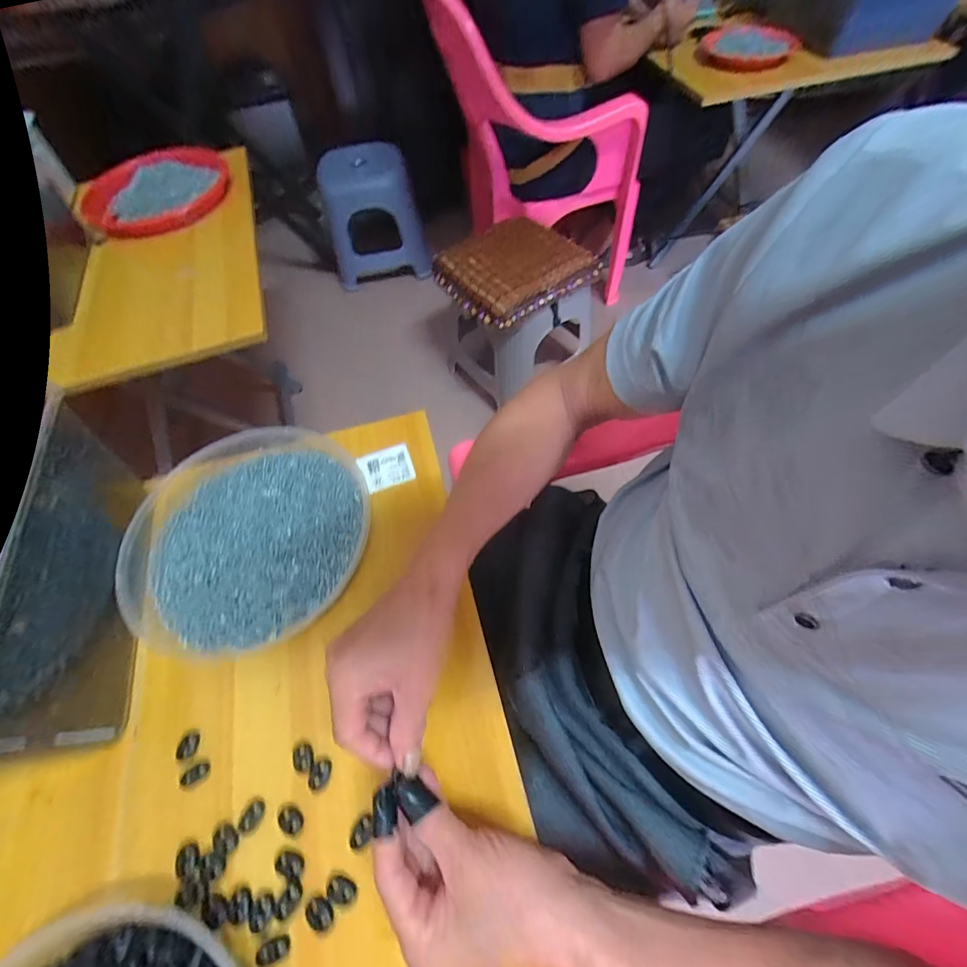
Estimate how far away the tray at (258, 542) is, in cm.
41.5
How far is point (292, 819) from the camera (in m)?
0.311
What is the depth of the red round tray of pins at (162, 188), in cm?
75.4
